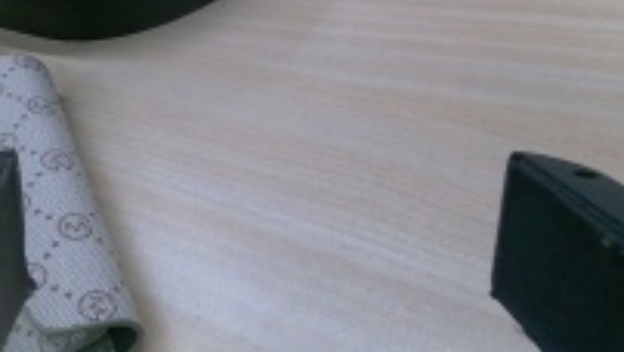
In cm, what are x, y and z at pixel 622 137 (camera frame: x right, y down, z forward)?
(7.3, -0.9, 17.4)

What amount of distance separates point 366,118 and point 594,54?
61 mm

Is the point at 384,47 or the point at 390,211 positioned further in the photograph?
the point at 384,47

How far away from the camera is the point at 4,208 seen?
0.278 ft

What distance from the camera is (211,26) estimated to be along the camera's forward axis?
224 mm

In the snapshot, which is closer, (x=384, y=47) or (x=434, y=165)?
(x=434, y=165)

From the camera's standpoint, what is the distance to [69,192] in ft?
0.557

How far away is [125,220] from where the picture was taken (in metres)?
0.189

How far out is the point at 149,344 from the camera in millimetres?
168

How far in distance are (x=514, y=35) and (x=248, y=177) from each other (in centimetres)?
8.4

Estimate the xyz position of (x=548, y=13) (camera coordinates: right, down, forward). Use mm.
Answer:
(65, -45, 199)

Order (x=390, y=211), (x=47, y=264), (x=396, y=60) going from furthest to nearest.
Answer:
(x=396, y=60) > (x=390, y=211) > (x=47, y=264)

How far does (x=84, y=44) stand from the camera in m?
0.233

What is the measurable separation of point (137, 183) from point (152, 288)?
1.39 inches

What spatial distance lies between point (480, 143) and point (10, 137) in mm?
127

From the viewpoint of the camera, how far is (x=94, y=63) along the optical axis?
22.6cm

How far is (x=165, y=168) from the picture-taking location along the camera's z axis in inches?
7.73
